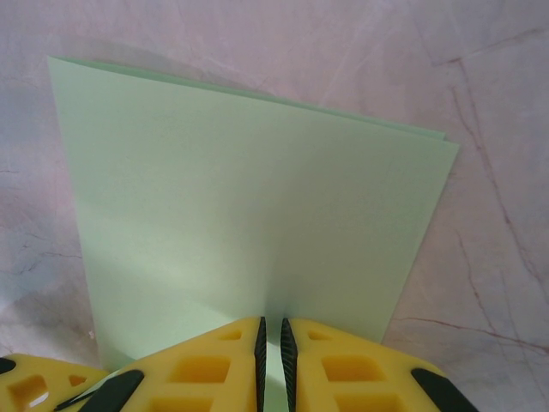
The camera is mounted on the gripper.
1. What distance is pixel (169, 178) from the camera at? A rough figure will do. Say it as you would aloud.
Nine centimetres
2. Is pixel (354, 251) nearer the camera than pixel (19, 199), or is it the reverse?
Pixel (354, 251)
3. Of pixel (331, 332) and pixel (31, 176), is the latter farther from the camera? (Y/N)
Y
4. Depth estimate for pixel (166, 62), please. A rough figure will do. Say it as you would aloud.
Eight centimetres
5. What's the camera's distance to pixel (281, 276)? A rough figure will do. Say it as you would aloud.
Nine centimetres
